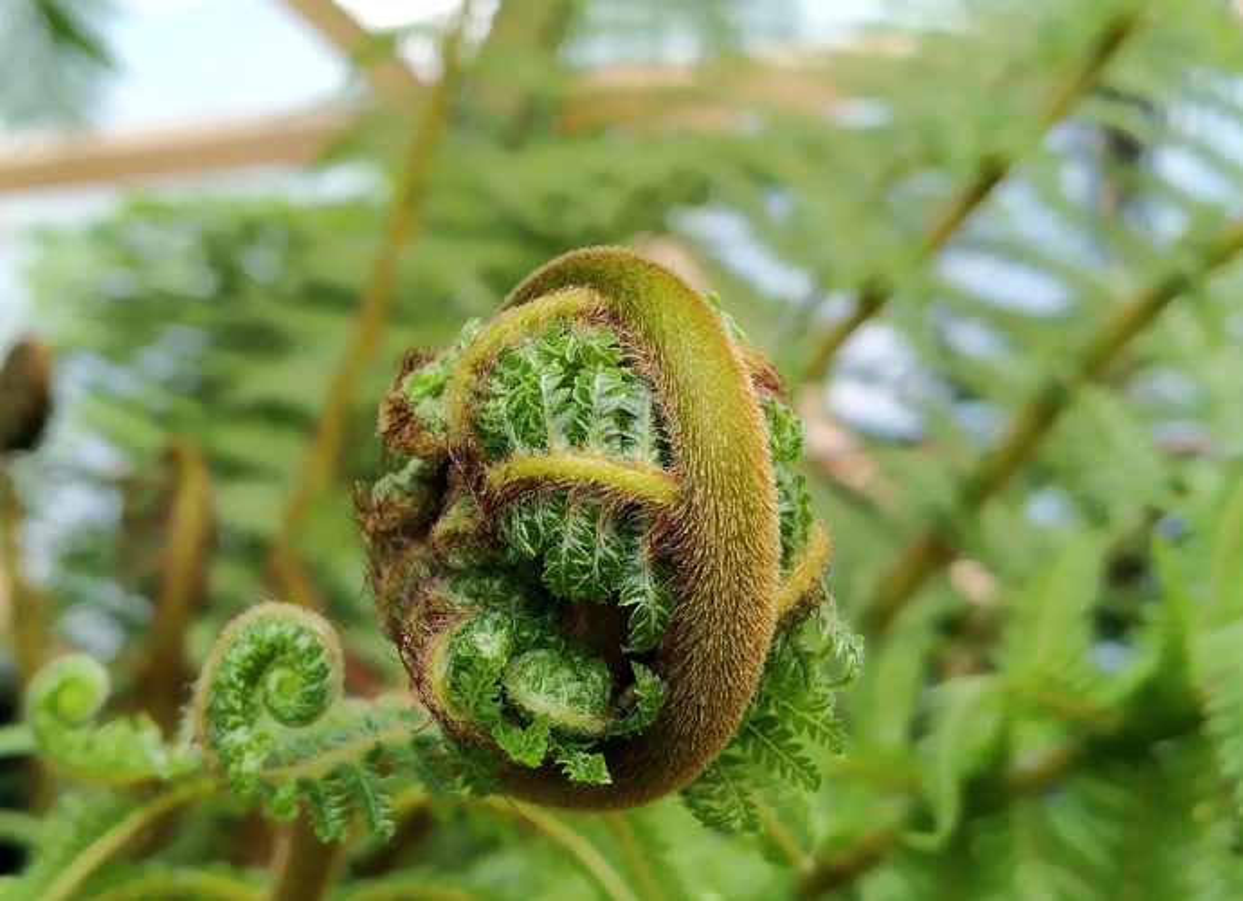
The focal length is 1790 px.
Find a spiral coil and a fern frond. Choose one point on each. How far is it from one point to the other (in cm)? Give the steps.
Spiral coil: pixel (593, 530), depth ≈ 21.9 cm
Fern frond: pixel (301, 725), depth ≈ 24.5 cm
Offset in the image plane ≈ 4.9 cm
Depth offset = 24.5 − 21.9 = 2.6 cm
Total distance = √(offset in the image plane² + depth offset²) = √(4.9² + 2.6²) = 5.5 cm
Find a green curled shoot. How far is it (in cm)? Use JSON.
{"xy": [92, 739], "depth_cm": 27.5}
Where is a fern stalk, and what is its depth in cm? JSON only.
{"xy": [179, 586], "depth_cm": 43.0}
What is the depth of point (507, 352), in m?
0.227
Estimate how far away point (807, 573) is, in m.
0.228
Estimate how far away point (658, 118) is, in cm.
60.2
